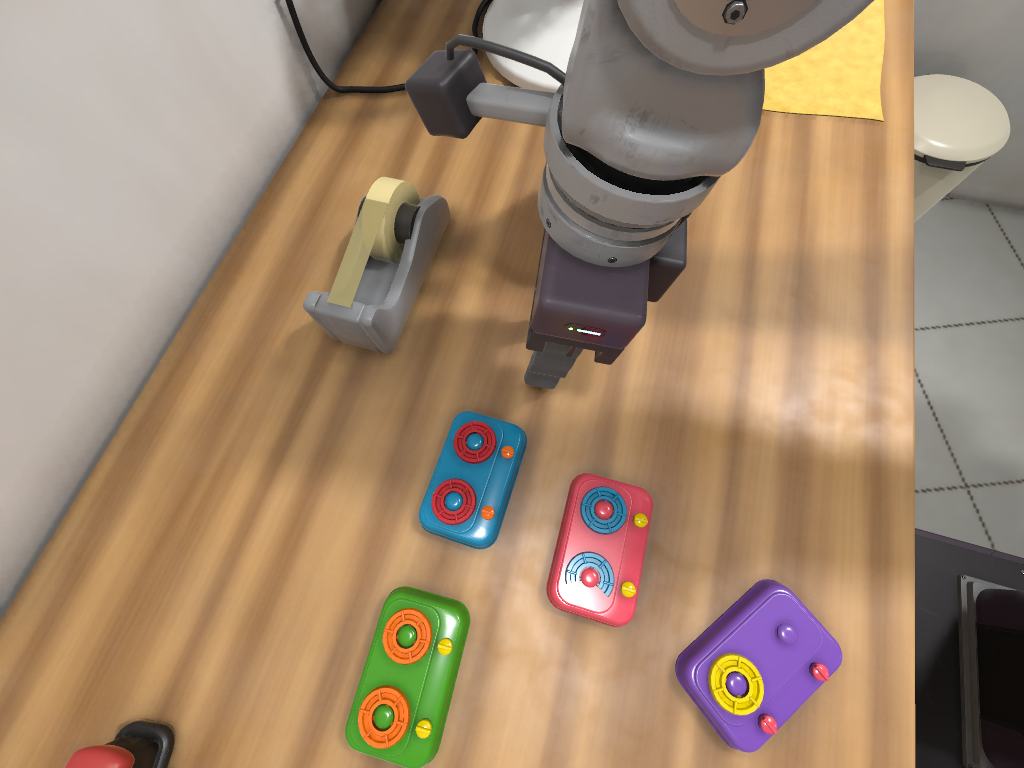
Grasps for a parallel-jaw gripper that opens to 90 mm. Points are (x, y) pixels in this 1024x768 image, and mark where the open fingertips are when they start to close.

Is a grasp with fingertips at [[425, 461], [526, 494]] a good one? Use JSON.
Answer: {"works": true}

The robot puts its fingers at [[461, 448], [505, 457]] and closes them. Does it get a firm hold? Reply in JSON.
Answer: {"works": false, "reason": "too_narrow"}

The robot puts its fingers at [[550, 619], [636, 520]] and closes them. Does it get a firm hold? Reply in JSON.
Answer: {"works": false, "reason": "finger_hits_object"}

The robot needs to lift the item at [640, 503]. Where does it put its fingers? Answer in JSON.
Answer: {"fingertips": [[544, 529], [656, 562]]}

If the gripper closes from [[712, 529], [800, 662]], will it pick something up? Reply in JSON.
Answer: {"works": false, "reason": "finger_hits_object"}

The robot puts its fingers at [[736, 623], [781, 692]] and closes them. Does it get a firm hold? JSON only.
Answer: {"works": false, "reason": "too_narrow"}

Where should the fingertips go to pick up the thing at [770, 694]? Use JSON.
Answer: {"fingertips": [[709, 604], [805, 721]]}

